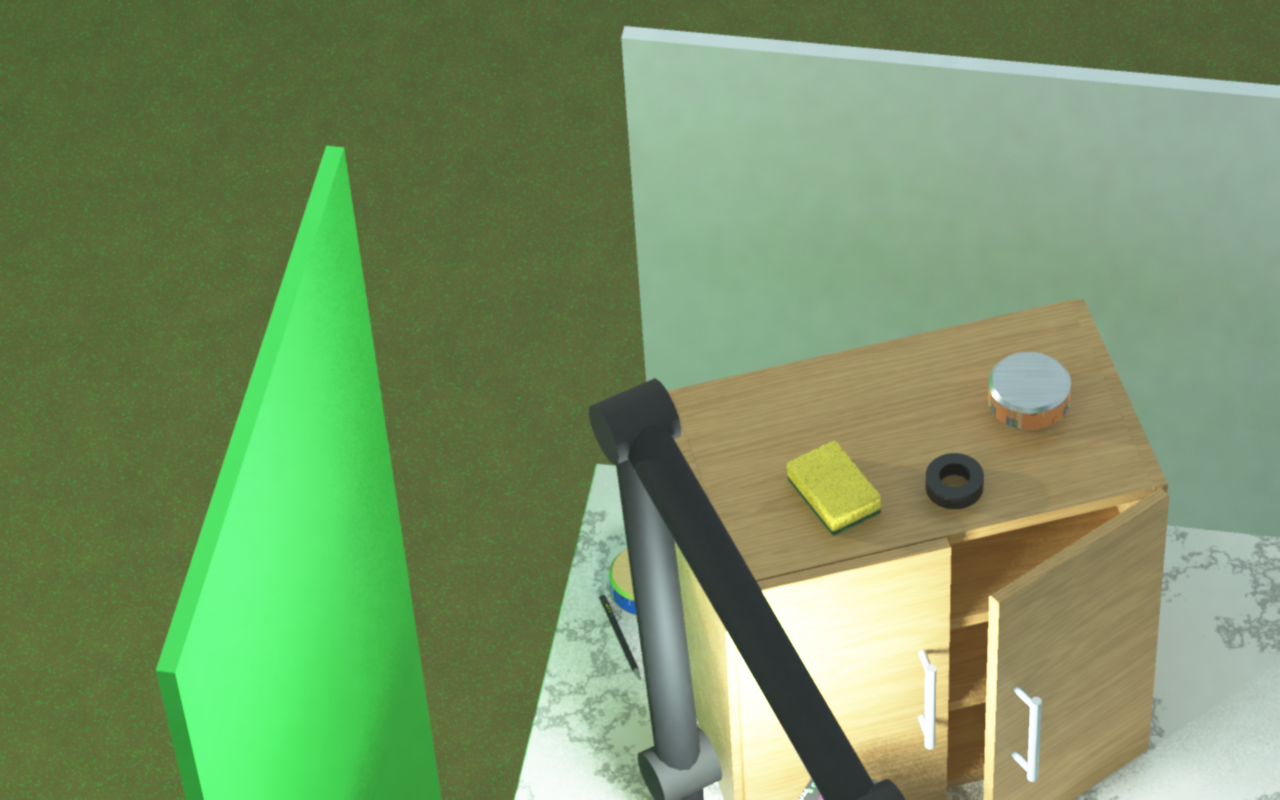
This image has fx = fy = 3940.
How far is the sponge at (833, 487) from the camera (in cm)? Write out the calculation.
Real size ≈ 6.4 cm
Opposite edges: (810, 506), (857, 469)
Size in the image = √((857 - 810)² + (506 - 469)²) = 60 px
Depth = focal length × real size / size in the image = 3940 × 6.4 / 60 = 420.3 cm
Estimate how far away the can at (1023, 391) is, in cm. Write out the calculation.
Real size ≈ 8.4 cm
Opposite edges: (988, 391), (1070, 391)
Size in the image = 1070 - 988 = 82 px
Depth = focal length × real size / size in the image = 3940 × 8.4 / 82 = 403.6 cm
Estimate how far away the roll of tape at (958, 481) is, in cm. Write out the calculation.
Real size ≈ 5.9 cm
Opposite edges: (925, 481), (983, 481)
Size in the image = 983 - 925 = 58 px
Depth = focal length × real size / size in the image = 3940 × 5.9 / 58 = 400.8 cm
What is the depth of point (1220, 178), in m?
4.582
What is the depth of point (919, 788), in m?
4.290
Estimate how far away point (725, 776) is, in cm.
427.5
